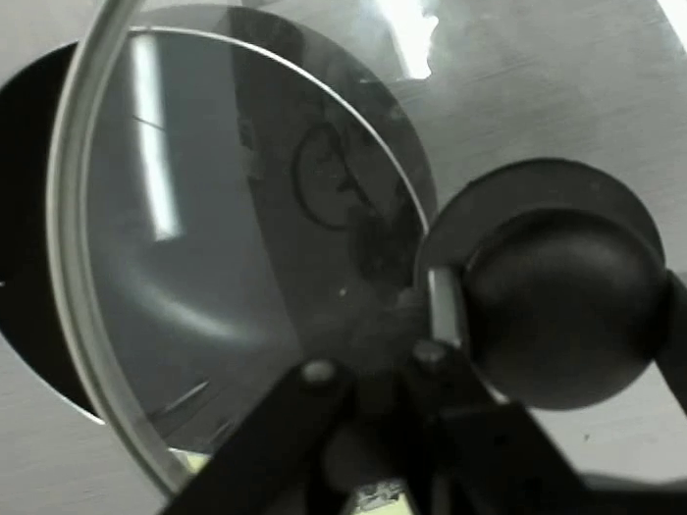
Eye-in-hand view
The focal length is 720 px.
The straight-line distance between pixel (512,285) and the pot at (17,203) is 12.6 inches.
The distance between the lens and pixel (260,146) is 8.1 inches.
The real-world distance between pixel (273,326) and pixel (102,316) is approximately 1.9 inches.
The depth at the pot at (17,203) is 15.6 inches.
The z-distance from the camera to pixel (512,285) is 6.0 inches.
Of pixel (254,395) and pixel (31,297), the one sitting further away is pixel (31,297).
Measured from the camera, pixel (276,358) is 8.7 inches away.
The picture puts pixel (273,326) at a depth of 8.6 inches.
